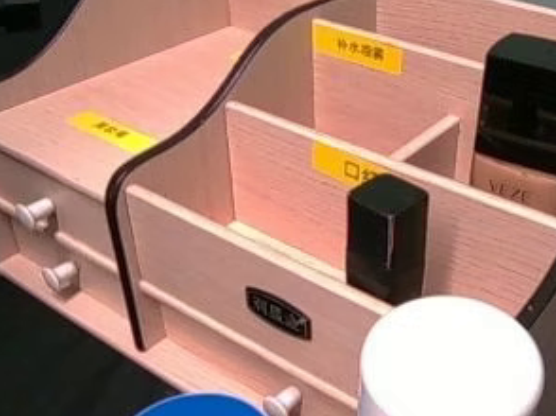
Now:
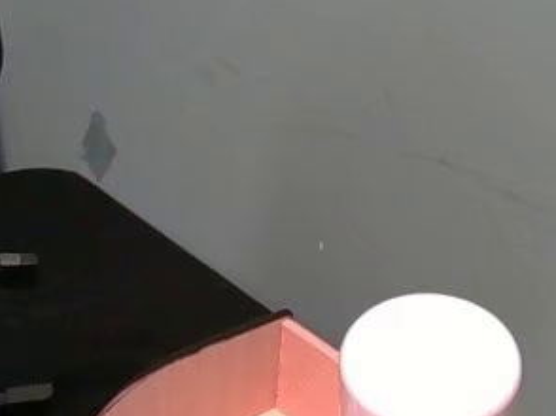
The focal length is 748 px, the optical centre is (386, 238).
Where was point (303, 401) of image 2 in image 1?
[253, 5]
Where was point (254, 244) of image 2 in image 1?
out of view
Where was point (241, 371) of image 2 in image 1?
out of view
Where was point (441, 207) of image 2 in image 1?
out of view
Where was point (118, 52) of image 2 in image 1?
out of view
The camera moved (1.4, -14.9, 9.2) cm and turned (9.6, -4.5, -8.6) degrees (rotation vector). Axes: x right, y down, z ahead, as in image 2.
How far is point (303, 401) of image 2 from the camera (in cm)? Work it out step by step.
In image 1: (253, 5)
Lens distortion: small
With the camera's turn undone = (253, 5) rotated by (-9.6, 4.5, 8.6) degrees = (342, 126)
Parallax in y = 126 − 401 = -275 px
Pixels from centre = 126 − 238 = -112 px
Depth = (focal length × move down − pixels from centre × move ahead) / parallax = (748 × (-14.9) − (-112) × 9.2) / (-275) = (-11145.2 − (-1030.4)) / (-275) = -10114.8 / (-275) = 36.8 cm
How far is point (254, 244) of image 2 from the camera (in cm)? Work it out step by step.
In image 1: out of view, so can't triangulate
Depth ≈ 62.2 cm
